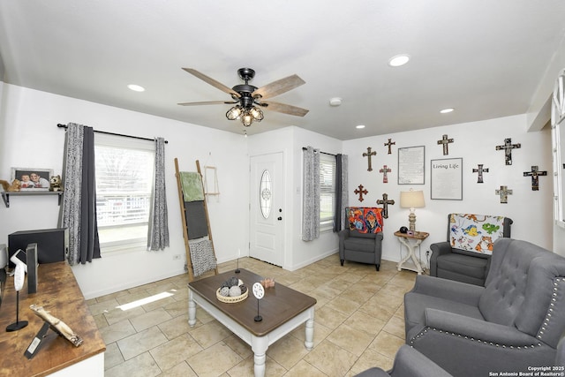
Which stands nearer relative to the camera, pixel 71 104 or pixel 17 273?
pixel 17 273

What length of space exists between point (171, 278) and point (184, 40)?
3.34 m

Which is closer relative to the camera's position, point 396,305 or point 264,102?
point 264,102

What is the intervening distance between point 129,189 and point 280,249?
2.57m

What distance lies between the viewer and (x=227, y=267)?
4098 mm

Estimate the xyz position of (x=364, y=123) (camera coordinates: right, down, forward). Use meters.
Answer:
(1.36, -1.09, 3.87)

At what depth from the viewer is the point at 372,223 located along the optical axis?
436 centimetres

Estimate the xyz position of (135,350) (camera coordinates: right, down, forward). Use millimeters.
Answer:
(-1292, 1428, 2043)

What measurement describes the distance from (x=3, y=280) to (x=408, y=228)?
5157mm

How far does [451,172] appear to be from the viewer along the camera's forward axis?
13.0ft

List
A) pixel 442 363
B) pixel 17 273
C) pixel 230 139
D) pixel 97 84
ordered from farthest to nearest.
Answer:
pixel 230 139 > pixel 97 84 > pixel 442 363 > pixel 17 273

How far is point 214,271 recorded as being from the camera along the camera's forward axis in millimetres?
3838

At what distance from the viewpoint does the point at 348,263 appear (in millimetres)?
4461

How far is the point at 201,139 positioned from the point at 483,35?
373 cm

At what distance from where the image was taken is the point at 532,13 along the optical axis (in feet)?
4.82

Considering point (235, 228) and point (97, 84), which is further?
point (235, 228)

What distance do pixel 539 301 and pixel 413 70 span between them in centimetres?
195

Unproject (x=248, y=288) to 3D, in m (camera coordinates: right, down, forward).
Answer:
(-0.34, 1.00, 2.33)

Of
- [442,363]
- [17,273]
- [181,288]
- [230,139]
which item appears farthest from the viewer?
[230,139]

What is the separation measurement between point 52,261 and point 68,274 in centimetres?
52

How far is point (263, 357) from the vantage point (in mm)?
1675

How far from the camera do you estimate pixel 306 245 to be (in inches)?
171

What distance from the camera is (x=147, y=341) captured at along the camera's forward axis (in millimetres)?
2172
